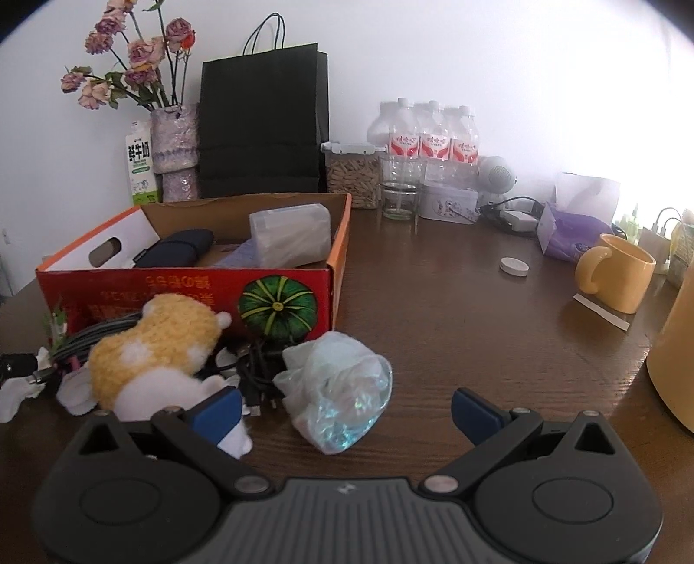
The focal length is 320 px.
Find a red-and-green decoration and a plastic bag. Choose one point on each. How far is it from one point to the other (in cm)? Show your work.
Red-and-green decoration: pixel (278, 308), depth ≈ 22.7 cm
Plastic bag: pixel (336, 384), depth ≈ 16.0 cm
Difference across the image ≈ 5.9 cm
Depth difference = 22.7 - 16.0 = 6.7 cm
Straight-line distance = √(difference across the image² + depth difference²) = √(5.9² + 6.7²) = 8.9 cm
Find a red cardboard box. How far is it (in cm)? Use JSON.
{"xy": [107, 290], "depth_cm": 22.5}
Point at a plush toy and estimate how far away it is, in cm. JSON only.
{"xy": [143, 368], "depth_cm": 15.3}
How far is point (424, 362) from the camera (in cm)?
24.5
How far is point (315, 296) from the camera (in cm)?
22.0
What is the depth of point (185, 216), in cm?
42.0
